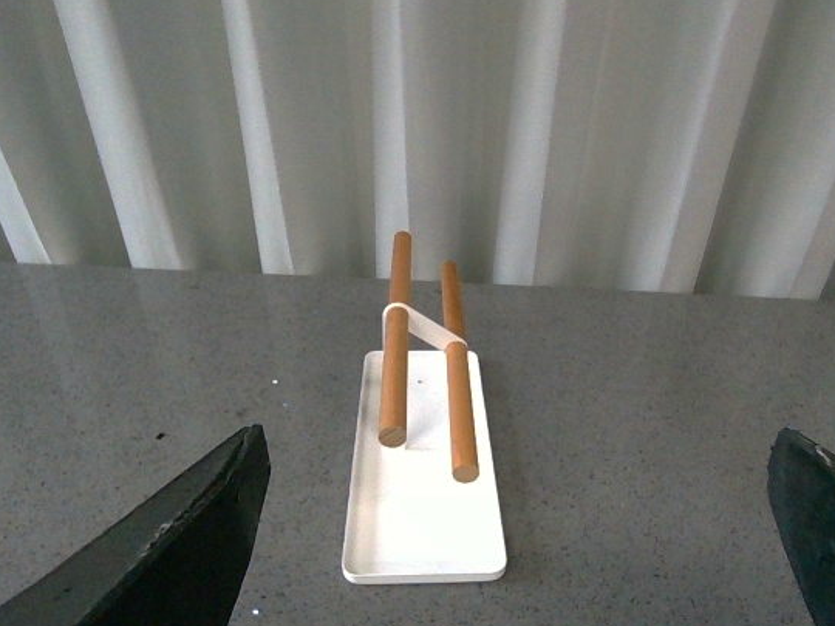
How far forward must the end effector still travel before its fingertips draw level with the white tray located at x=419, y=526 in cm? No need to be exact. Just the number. 22
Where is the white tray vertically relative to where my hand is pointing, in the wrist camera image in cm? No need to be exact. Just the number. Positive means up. -26
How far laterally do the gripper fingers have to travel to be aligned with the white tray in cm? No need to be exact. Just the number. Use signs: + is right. -3
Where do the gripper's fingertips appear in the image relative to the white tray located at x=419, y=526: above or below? above
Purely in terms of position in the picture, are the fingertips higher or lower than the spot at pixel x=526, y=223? lower
